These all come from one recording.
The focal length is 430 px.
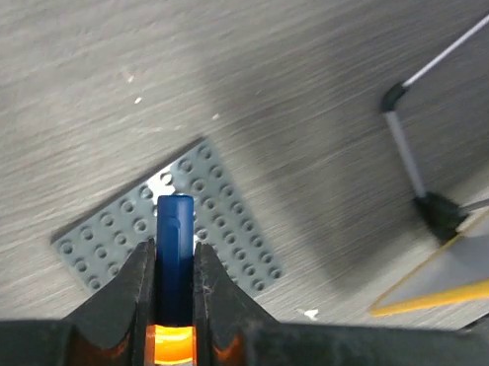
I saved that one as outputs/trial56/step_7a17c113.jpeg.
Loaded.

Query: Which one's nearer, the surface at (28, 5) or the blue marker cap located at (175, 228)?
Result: The blue marker cap located at (175, 228).
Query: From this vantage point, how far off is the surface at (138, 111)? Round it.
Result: Approximately 28 cm.
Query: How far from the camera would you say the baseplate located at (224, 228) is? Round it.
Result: Approximately 31 cm.
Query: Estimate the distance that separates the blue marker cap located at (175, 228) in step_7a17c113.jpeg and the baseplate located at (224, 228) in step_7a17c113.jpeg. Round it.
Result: Approximately 19 cm.
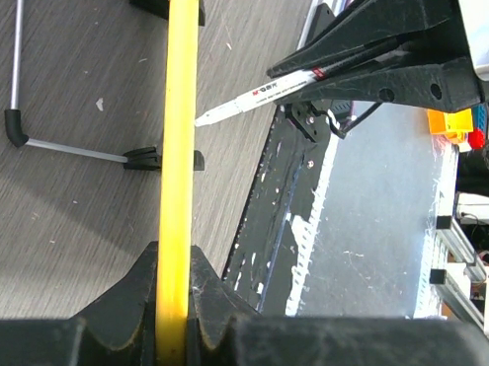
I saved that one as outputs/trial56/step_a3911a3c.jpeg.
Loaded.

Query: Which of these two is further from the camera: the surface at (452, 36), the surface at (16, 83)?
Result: The surface at (16, 83).
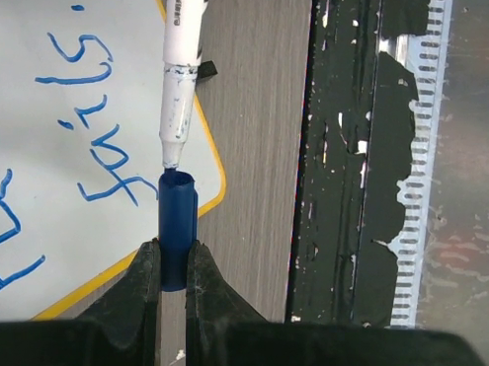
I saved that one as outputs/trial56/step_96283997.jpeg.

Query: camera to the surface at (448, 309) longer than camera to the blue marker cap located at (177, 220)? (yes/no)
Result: Yes.
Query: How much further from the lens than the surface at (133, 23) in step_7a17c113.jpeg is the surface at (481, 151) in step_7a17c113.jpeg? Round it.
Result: Approximately 14 cm.
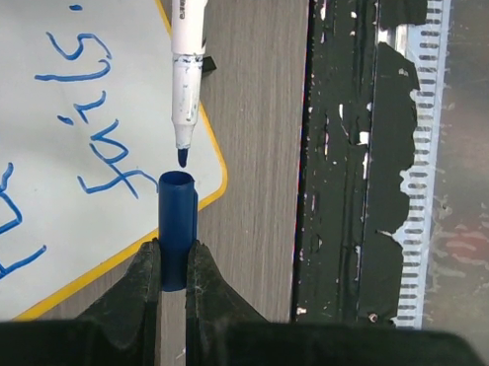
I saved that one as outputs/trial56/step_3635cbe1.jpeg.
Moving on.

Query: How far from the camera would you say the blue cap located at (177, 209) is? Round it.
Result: Approximately 13 cm.
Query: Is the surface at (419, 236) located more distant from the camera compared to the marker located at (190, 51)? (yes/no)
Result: Yes.
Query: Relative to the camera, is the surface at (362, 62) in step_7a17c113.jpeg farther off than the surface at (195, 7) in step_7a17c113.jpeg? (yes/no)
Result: Yes.
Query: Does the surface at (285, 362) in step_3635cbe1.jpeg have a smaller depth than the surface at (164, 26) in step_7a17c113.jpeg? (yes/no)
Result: Yes.
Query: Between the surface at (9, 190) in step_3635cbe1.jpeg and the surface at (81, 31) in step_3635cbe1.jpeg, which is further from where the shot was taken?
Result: The surface at (81, 31) in step_3635cbe1.jpeg.
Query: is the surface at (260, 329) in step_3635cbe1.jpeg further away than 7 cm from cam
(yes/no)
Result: No.
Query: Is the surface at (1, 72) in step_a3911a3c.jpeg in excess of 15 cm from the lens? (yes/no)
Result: Yes.
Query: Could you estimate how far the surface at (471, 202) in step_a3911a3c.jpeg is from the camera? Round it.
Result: Approximately 397 cm.
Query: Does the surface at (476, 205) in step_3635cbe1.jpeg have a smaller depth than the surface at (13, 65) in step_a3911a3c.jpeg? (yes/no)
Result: No.
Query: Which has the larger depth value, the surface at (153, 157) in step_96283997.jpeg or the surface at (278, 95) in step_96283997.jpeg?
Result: The surface at (278, 95) in step_96283997.jpeg.
